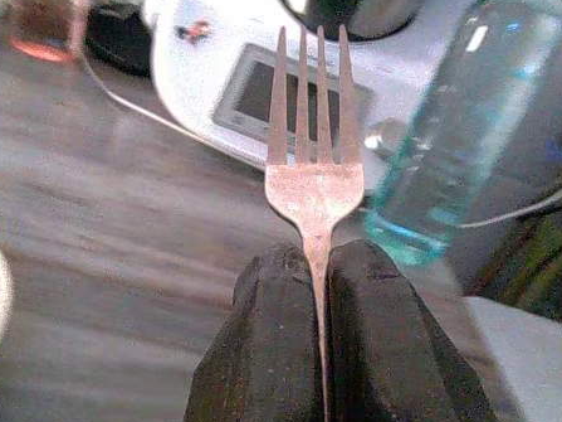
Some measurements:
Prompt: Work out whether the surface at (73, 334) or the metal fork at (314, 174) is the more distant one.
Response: the surface at (73, 334)

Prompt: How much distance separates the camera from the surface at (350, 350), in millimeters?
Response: around 68 mm

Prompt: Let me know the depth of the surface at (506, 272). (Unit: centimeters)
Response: around 73.8 cm

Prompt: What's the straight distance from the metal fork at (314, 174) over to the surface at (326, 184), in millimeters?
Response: around 4 mm

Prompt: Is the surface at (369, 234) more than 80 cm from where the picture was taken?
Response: no

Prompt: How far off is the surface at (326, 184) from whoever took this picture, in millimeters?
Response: around 119 mm

